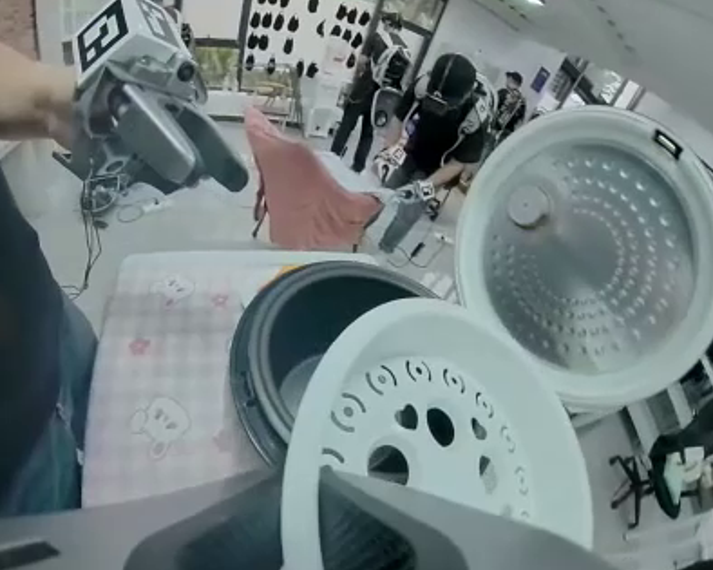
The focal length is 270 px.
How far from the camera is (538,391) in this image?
16.7cm

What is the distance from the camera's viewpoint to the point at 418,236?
101.09 inches

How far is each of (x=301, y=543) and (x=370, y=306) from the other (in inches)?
10.71

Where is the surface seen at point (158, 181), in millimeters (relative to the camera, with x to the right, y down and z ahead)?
(-192, -113, 230)

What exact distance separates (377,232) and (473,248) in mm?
1889

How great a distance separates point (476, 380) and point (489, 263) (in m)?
0.176

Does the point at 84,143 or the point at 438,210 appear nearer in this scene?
the point at 84,143

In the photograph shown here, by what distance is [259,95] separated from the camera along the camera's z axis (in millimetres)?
3430

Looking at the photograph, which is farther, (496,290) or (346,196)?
(346,196)

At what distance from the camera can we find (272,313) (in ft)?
0.769

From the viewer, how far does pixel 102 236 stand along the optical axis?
4.655ft

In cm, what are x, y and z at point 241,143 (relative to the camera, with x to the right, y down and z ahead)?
(-131.2, -175.6, 303.0)

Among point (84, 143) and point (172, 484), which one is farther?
point (172, 484)

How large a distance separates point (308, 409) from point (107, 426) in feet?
1.317

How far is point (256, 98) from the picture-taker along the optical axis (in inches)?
136.00

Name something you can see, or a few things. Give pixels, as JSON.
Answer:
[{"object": "tray", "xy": [456, 420]}]

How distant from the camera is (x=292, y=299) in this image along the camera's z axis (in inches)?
10.22

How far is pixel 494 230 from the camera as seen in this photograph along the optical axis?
0.997ft
